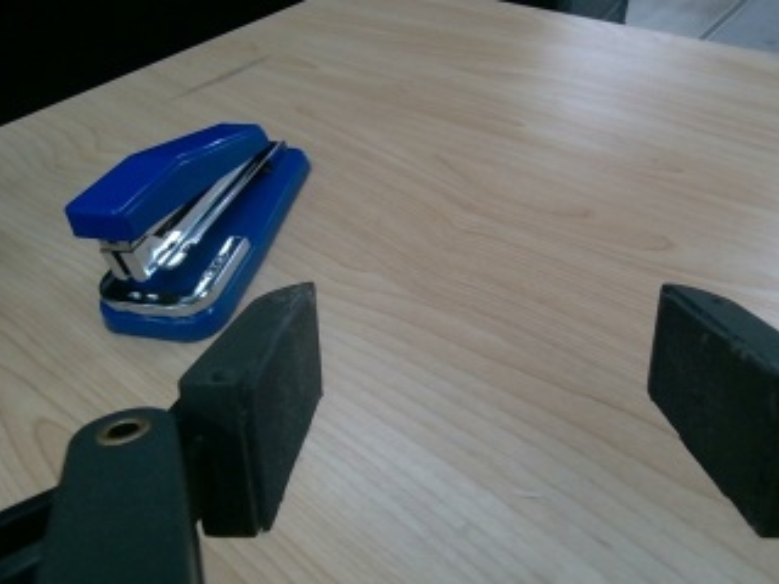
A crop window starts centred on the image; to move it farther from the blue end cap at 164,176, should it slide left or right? right
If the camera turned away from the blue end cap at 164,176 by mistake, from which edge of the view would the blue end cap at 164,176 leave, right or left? left
